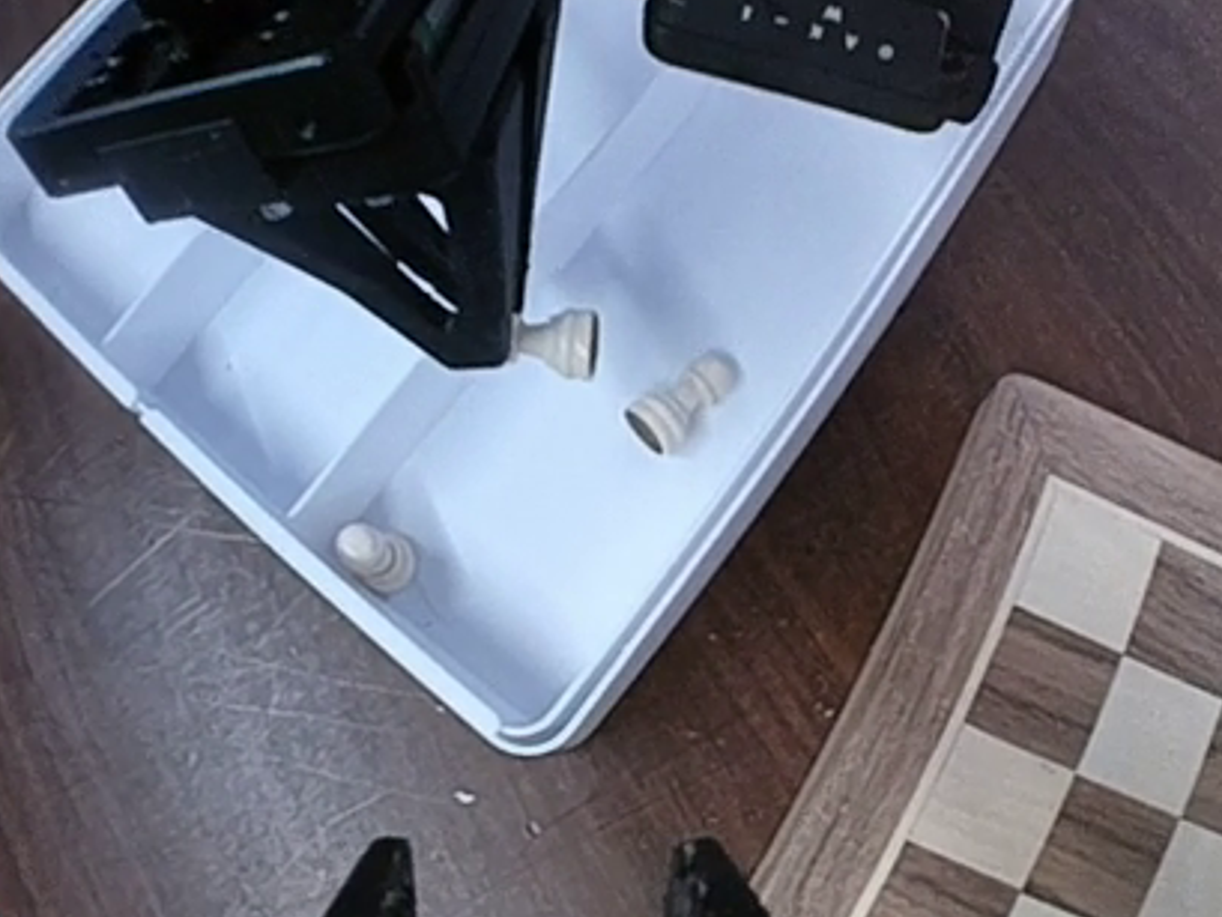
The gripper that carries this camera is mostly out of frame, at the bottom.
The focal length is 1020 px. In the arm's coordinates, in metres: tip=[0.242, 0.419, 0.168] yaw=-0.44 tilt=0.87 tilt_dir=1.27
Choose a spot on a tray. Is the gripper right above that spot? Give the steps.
Tray: pixel (781, 219)
Where the gripper would land: (645, 829)
Error right in the picture ≈ 0.048 m
Error up in the picture ≈ 0.162 m
Picture right, in the arm's axes = (cos(yaw), sin(yaw)) = (cos(-0.44), sin(-0.44)) = (0.905, -0.426)
Picture up, in the arm's axes = (-sin(yaw), cos(yaw)) = (0.426, 0.905)
Move = error right · picture right + error up · picture up = 0.048 · (0.905, -0.426) + 0.162 · (0.426, 0.905) = (0.112, 0.126) m
Goal = tip + move = (0.242, 0.419) + (0.112, 0.126) = (0.354, 0.545) m
Length of the move = √(0.112² + 0.126²) = 0.169 m
Lined up (within 0.02 m)? 0.169 ≥ 0.02, so no
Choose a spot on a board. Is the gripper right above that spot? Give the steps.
Board: pixel (1169, 772)
Where the gripper would land: (645, 829)
Error right in the picture ≈ 0.125 m
Error up in the picture ≈ -0.001 m
Picture right, in the arm's axes = (cos(yaw), sin(yaw)) = (cos(-0.44), sin(-0.44)) = (0.905, -0.426)
Picture up, in the arm's axes = (-sin(yaw), cos(yaw)) = (0.426, 0.905)
Move = error right · picture right + error up · picture up = 0.125 · (0.905, -0.426) + (-0.001) · (0.426, 0.905) = (0.113, -0.054) m
Goal = tip + move = (0.242, 0.419) + (0.113, -0.054) = (0.355, 0.365) m
Length of the move = √(0.113² + (-0.054)²) = 0.125 m
Lined up (within 0.02 m)? 0.125 ≥ 0.02, so no
